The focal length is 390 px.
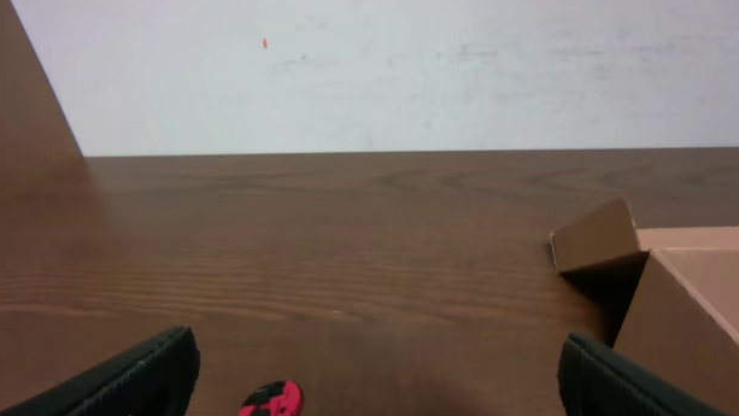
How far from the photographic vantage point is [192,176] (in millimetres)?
583

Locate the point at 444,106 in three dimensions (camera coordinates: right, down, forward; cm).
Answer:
(10.9, -14.7, 56.8)

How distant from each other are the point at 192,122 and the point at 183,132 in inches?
0.98

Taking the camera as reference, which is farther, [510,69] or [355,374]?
[510,69]

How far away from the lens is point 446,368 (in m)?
0.28

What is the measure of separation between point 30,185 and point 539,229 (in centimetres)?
71.6

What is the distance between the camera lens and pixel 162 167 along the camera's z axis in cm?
62.1

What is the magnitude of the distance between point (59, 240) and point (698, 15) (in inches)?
32.10

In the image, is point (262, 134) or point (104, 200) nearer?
point (104, 200)

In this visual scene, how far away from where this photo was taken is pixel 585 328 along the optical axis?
300 millimetres

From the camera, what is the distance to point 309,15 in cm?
52.4

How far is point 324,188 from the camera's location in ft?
1.72

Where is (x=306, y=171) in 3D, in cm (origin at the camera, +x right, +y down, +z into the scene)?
(-9.1, -5.2, 57.2)

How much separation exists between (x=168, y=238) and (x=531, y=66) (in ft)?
1.67

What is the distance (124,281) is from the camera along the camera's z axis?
381 mm

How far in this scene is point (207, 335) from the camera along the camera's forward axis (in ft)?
1.04

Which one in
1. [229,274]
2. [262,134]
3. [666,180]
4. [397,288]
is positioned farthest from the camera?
[262,134]

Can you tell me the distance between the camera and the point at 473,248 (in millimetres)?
394

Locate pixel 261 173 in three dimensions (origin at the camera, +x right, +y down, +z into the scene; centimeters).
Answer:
(-15.9, -5.1, 57.7)

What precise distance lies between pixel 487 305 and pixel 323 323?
13.8 cm

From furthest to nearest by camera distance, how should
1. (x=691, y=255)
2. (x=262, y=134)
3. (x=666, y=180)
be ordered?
(x=262, y=134)
(x=666, y=180)
(x=691, y=255)

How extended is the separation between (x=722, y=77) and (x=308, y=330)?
620 millimetres

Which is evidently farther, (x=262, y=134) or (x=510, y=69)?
(x=262, y=134)
